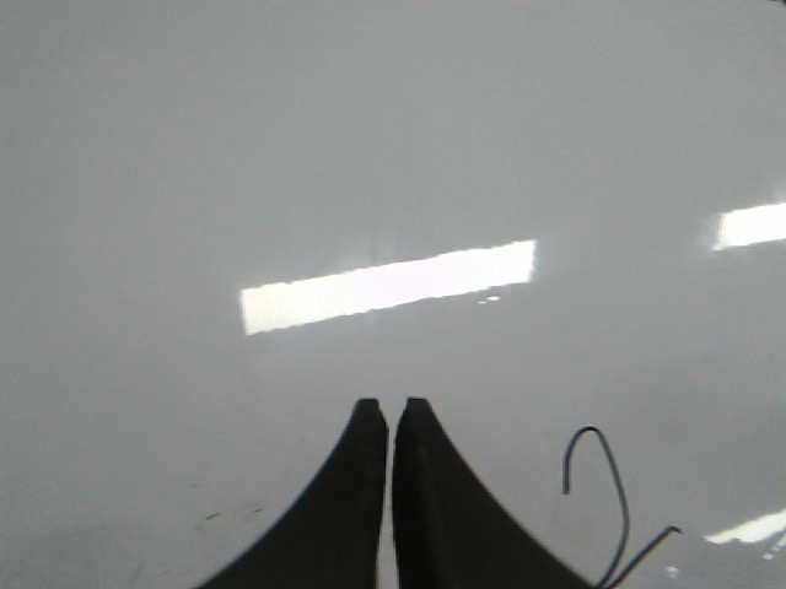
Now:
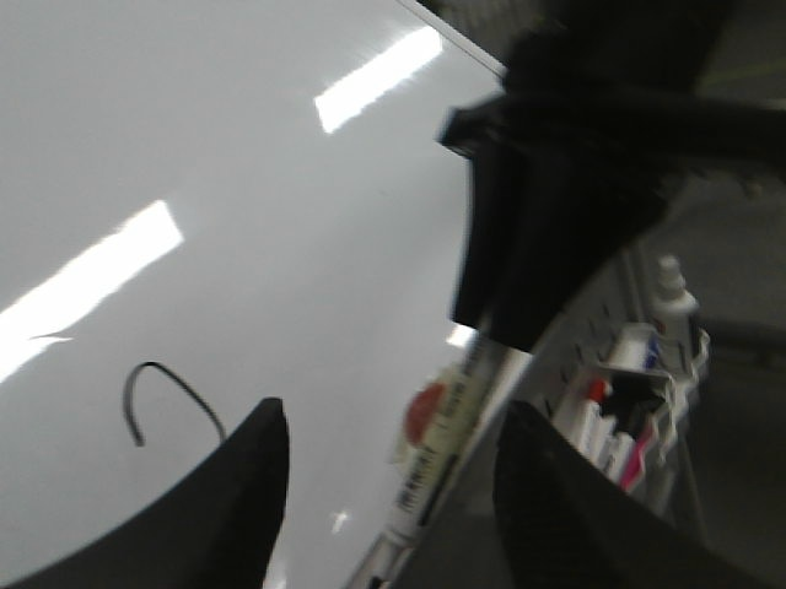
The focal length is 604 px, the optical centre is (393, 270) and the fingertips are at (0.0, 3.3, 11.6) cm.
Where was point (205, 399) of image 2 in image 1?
[623, 489]
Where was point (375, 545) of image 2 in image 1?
out of view
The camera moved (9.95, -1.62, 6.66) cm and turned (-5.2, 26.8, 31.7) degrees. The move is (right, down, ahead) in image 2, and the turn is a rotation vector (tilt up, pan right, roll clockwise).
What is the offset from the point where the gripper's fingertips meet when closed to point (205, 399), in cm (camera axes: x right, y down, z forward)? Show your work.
In image 1: (623, 489)
Lens distortion: small
Corrected for the turn = (623, 489) rotated by (5.2, -26.8, -31.7) degrees = (398, 350)
Disparity in x = 398 - 205 = 193 px
Pixels from centre = 398 - 393 = 5 px
Depth = (focal length * move right - pixels from centre * move ahead) / disparity = (604 * 9.95 - 5 * 6.66) / 193 = (6009.8 - 33.3) / 193 = 5976.5 / 193 = 31.0 cm
Right of the camera = (x - centre x) * depth / focal length = (205 - 393) * 31.0 / 604 = -9.6 cm
Down from the camera = (y - centre y) * depth / focal length = (399 - 270) * 31.0 / 604 = 6.6 cm
Offset = (right, down, depth) - fingertips = (-9.6, 6.6, 31.0) - (0.0, 3.3, 11.6) = (-9.6, 3.3, 19.4) cm
Between the fingers? no
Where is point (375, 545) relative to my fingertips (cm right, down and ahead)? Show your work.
In image 1: out of view, so can't triangulate
Estimated depth ~ 29.4 cm
Right of the camera = (x - centre x) * depth / focal length = (375 - 393) * 29.4 / 604 = -0.9 cm
Down from the camera = (y - centre y) * depth / focal length = (545 - 270) * 29.4 / 604 = 13.4 cm
Offset = (right, down, depth) - fingertips = (-0.9, 13.4, 29.4) - (0.0, 3.3, 11.6) = (-0.9, 10.1, 17.8) cm
Between the fingers? no
